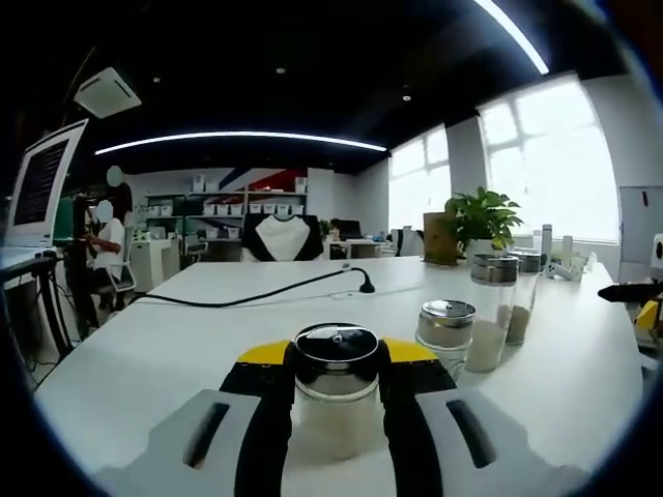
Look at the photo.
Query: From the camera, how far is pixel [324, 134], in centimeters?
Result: 354.3 cm
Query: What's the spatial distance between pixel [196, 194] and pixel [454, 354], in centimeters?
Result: 509.8 cm
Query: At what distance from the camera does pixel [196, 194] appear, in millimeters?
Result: 3926 mm
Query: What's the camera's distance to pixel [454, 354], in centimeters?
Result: 12.3 cm
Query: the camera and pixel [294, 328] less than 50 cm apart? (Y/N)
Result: Y
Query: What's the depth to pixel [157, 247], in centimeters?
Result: 233.4 cm
